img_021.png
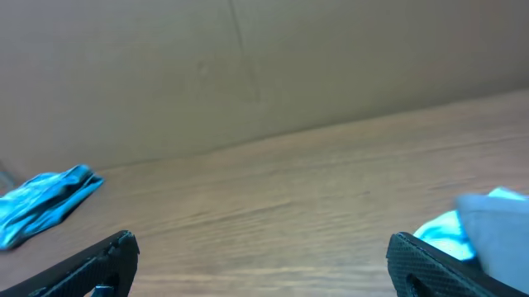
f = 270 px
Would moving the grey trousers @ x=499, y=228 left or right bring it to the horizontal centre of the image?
Left

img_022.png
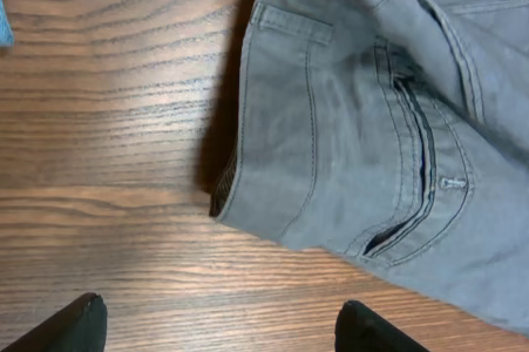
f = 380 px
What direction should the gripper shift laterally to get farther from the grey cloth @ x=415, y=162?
Left

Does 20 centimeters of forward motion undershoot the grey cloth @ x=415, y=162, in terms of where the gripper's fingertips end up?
Nope

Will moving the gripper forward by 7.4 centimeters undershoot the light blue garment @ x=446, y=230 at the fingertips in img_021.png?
Yep

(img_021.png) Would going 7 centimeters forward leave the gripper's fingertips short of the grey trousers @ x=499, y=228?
Yep

